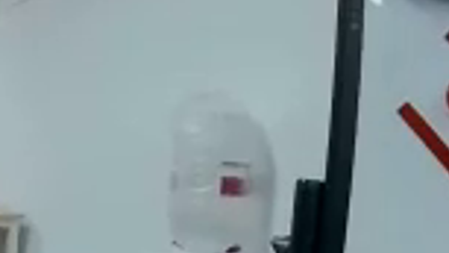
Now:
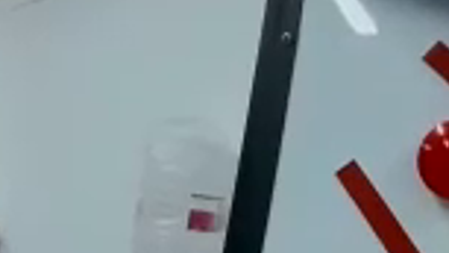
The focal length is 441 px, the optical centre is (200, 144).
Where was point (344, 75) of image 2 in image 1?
[396, 49]
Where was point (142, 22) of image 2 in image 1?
[152, 6]
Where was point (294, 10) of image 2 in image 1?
[358, 8]
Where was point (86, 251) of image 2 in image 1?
[118, 227]
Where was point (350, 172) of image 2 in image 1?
[406, 109]
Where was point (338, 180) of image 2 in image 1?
[399, 115]
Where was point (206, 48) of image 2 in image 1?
[219, 26]
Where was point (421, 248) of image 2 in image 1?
out of view
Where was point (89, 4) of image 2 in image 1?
out of view
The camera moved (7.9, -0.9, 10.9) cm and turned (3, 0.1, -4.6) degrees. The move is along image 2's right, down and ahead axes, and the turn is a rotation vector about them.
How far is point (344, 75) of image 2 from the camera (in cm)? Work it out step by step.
Same point in image 1: (396, 49)
Lens distortion: too large to triangulate
Depth: about 18.7 cm
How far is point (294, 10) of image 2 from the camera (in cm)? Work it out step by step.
Same point in image 1: (358, 8)
Lens distortion: too large to triangulate
Depth: about 20.8 cm
